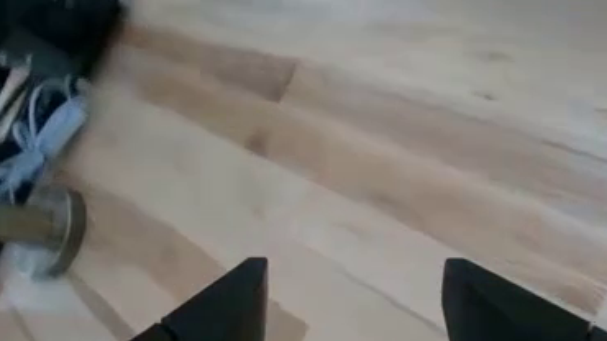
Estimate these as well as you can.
The z-distance from the camera to the spot at pixel 263,5 is 476 mm.
A straight line from the spot at pixel 117,304 to the spot at pixel 182,99 would be 194 mm long.
Weighing the spot at pixel 182,99 against the spot at pixel 471,90 for camera distance, the nearer is the spot at pixel 471,90.
From where the picture was taken, the spot at pixel 425,36 is about 372 mm away.
Of the spot at pixel 530,335 and the spot at pixel 117,304, the more remote from the camera is the spot at pixel 117,304.
The spot at pixel 61,259 lies at a distance from the spot at pixel 263,5 of about 308 mm.
Going straight from the spot at pixel 471,90 to the spot at pixel 530,335 covers 290 mm.
